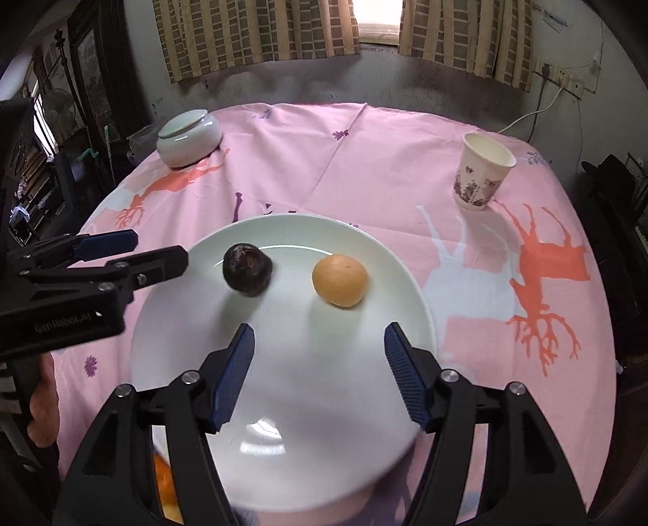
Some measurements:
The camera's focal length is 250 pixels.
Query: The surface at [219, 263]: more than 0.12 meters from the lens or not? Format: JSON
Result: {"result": true}
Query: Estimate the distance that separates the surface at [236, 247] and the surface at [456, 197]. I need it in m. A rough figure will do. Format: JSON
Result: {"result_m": 0.27}
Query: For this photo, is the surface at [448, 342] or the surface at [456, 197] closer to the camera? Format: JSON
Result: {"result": "surface at [448, 342]"}
